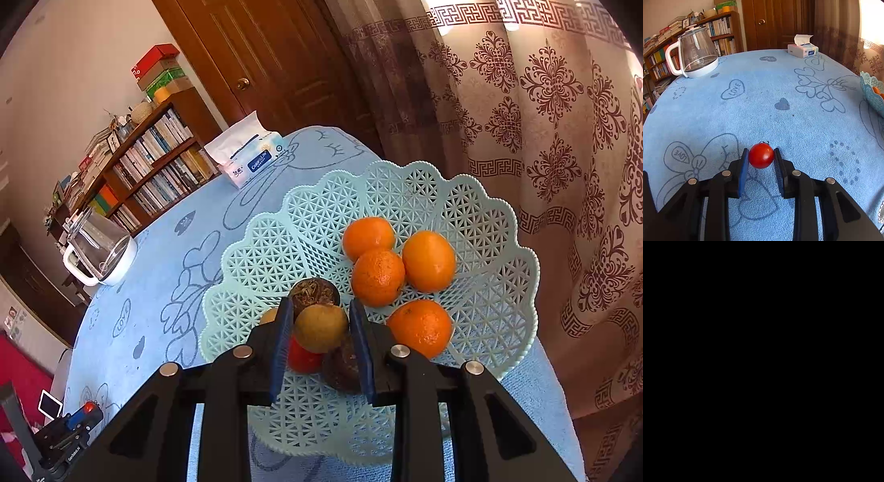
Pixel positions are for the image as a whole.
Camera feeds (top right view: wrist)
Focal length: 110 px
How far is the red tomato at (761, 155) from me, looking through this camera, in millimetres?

Roughly 107 millimetres

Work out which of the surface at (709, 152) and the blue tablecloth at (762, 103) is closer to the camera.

The surface at (709, 152)

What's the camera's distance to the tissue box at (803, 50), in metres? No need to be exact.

Roughly 0.39 metres

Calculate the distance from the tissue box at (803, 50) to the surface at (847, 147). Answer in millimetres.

Roughly 411 millimetres

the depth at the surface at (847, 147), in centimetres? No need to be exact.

Roughly 15 centimetres

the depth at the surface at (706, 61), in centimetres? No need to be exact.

Roughly 34 centimetres

